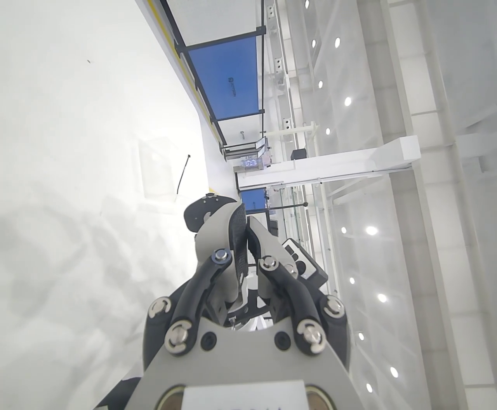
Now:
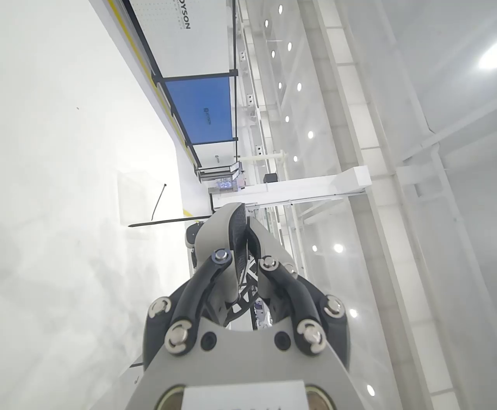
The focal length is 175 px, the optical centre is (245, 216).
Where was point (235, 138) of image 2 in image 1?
[261, 110]
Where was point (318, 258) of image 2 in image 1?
[348, 240]
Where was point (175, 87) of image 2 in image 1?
[199, 56]
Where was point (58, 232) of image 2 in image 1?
[70, 201]
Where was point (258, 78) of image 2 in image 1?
[288, 37]
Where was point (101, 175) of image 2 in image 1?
[118, 140]
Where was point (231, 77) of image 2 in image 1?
[258, 37]
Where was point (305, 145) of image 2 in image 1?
[341, 115]
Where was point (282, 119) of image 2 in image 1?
[315, 84]
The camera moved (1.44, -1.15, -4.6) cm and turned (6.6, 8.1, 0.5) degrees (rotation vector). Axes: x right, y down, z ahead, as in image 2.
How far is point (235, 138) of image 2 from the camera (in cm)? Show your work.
In image 1: (261, 110)
Lens distortion: small
Without the rotation = (261, 110) rotated by (-6.6, -8.1, -0.5) degrees = (235, 136)
Disparity in y = 136 - 138 = -2 px, too small to triangulate
Estimated depth ≈ 311.9 cm
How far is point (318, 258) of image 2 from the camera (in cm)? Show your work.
In image 1: (348, 240)
Lens distortion: small
Without the rotation = (348, 240) rotated by (-6.6, -8.1, -0.5) degrees = (319, 258)
Disparity in x = 319 - 318 = 1 px, too small to triangulate
Estimated depth ≈ 454.0 cm
